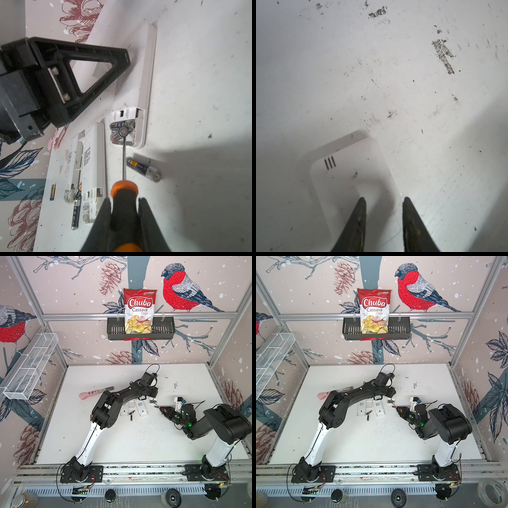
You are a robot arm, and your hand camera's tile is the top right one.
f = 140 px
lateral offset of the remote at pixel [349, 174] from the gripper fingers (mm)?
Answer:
My estimate is 24 mm left.
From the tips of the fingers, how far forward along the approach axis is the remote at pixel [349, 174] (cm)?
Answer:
Still 1.6 cm.
